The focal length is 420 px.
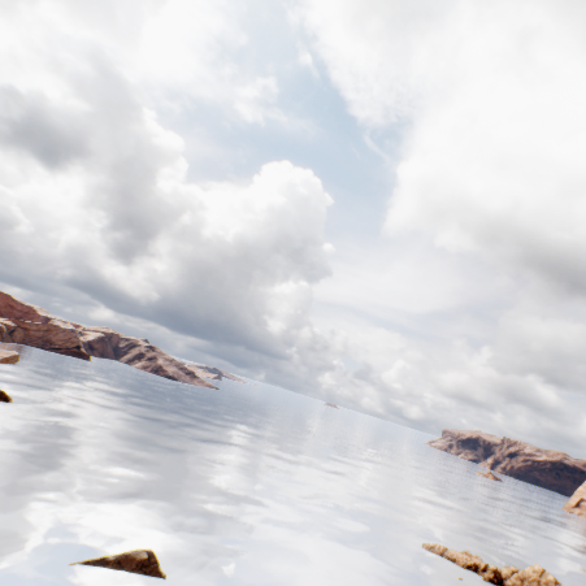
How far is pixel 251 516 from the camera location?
32.1 m

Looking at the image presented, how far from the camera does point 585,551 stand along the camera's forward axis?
171 feet

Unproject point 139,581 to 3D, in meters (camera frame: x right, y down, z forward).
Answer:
(-7.16, 13.83, 19.42)

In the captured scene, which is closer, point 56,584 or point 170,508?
point 56,584

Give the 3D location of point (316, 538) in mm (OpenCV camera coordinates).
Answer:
(1946, 19342, 30635)

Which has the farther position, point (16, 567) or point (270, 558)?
point (270, 558)

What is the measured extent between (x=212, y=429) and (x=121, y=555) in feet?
161

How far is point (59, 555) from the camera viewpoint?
20119 mm

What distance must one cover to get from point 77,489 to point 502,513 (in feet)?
218

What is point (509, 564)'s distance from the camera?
3684 centimetres

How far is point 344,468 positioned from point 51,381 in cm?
4977

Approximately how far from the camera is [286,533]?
30.2m

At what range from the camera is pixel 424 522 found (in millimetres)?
44146

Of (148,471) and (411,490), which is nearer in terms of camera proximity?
(148,471)

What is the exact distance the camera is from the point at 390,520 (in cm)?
4158

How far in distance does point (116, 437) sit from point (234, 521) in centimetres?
2150

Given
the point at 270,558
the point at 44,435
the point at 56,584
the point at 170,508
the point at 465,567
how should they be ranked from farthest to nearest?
the point at 44,435, the point at 465,567, the point at 170,508, the point at 270,558, the point at 56,584

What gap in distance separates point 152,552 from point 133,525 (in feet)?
17.3

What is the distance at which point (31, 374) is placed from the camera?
237ft

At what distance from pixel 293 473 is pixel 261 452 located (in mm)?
9353

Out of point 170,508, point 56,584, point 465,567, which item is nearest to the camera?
point 56,584

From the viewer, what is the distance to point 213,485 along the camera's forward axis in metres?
37.7

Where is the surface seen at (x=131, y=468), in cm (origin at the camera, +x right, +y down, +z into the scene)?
(-1366, 1550, 3651)
